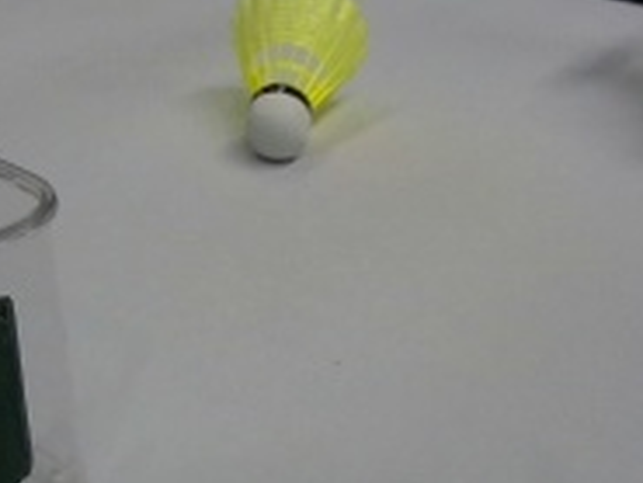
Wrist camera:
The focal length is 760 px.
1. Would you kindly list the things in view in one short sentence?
There is a yellow shuttlecock with a white tip, part of a clear container, and something dark green at the left edge, all on a pale surface.
2. Q: distance between the shuttlecock at (x=297, y=50) and the spot at pixel (x=474, y=217)?
about 0.105 m
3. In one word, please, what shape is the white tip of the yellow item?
Round
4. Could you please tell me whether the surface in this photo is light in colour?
Yes, it is.
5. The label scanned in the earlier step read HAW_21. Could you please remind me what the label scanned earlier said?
The label scanned earlier read HAW_21.
